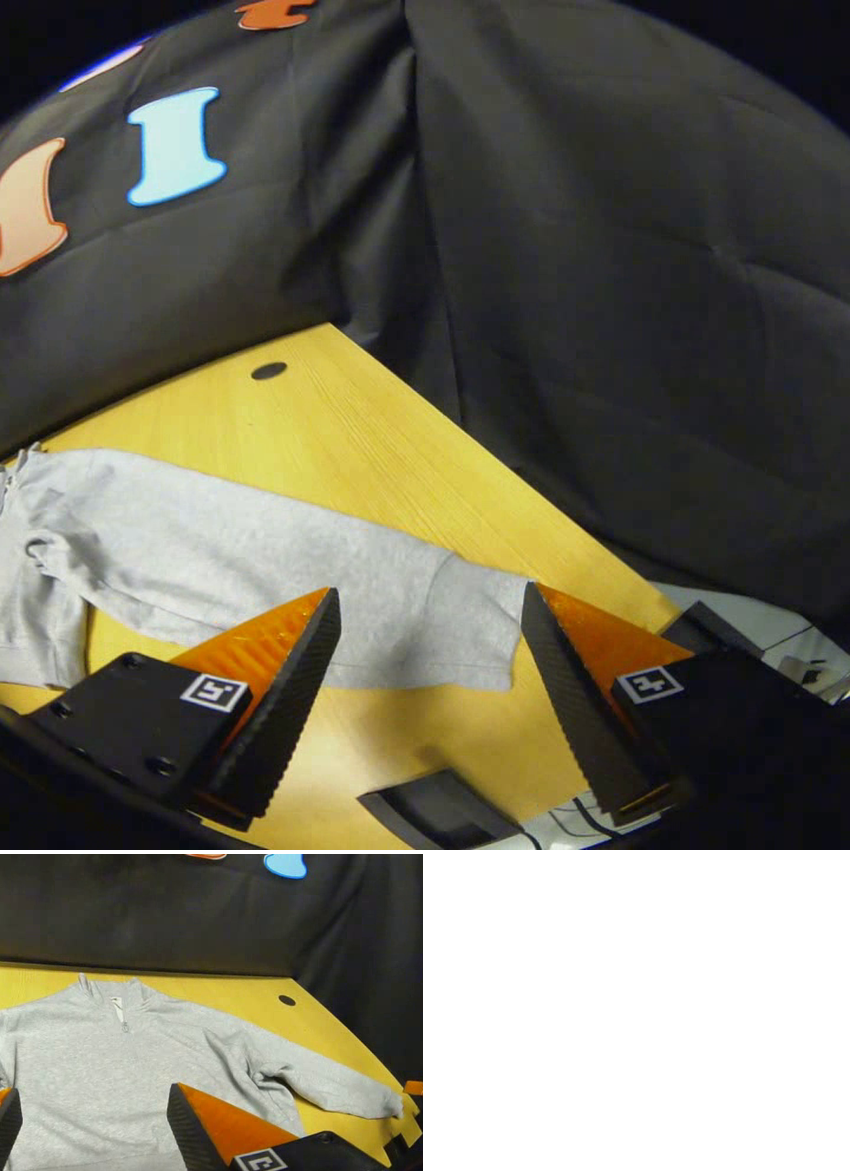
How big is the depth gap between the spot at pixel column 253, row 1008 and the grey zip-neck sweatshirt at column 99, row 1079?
32.4 centimetres
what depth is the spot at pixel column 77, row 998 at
48.2 centimetres
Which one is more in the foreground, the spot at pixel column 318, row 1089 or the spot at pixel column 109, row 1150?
The spot at pixel column 109, row 1150
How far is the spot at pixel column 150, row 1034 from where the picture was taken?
49.1 centimetres
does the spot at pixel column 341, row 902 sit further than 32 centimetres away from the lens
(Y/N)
Y
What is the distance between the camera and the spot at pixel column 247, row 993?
75.4 centimetres
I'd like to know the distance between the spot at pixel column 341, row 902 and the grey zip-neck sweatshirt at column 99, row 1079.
84.2 centimetres
